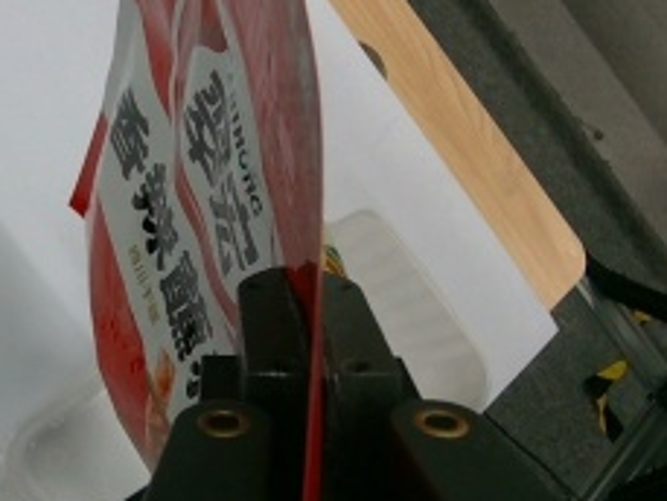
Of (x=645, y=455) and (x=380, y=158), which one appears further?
(x=645, y=455)

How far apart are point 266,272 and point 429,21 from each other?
55.04 inches

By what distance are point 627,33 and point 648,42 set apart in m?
0.064

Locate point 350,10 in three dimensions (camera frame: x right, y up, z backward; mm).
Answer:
(12, 194, -528)

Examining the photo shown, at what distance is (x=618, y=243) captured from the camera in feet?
4.872

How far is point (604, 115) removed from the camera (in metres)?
1.567

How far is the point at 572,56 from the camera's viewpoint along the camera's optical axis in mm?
1571

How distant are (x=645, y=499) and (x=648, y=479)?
0.038 metres

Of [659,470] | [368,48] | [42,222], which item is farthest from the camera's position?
[659,470]

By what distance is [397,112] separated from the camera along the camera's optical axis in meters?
0.496

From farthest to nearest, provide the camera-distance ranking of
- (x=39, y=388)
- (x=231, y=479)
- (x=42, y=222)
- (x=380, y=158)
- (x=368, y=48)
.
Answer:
(x=368, y=48) → (x=380, y=158) → (x=42, y=222) → (x=39, y=388) → (x=231, y=479)

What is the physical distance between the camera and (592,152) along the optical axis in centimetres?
152.0

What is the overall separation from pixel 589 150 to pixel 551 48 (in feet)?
0.821

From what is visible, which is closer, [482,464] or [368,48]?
[482,464]

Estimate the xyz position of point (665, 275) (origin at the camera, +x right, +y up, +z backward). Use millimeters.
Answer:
(723, -58, -1520)

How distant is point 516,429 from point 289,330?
4.161ft

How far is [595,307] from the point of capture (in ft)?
4.651

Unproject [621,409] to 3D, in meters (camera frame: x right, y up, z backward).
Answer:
(0.583, -0.328, -1.384)

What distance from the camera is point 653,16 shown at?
1744 millimetres

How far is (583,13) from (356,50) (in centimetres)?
133.2

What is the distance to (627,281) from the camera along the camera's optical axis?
1.384m

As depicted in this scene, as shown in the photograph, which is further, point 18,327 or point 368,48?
point 368,48

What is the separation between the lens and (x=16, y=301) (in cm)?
33.5
